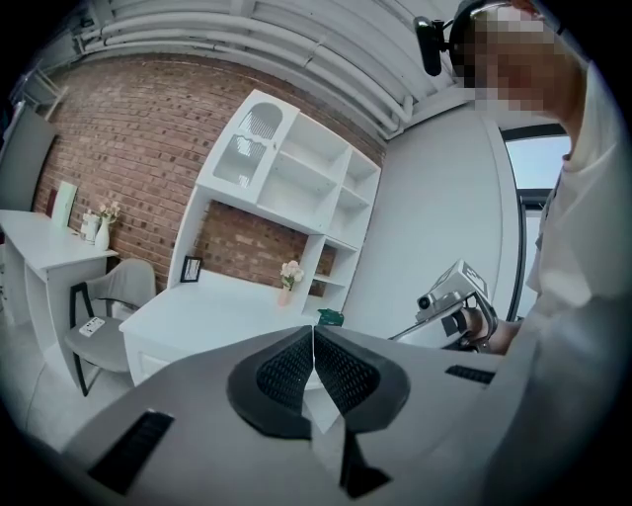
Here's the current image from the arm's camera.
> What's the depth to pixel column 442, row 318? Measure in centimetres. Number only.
10.3
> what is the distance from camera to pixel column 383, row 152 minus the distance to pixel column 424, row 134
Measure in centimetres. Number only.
38.1
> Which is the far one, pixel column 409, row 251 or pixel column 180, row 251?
pixel column 409, row 251
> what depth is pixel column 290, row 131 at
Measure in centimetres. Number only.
83.9
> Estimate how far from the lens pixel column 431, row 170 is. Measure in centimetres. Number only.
94.4
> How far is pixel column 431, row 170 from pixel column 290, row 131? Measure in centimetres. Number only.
112.8
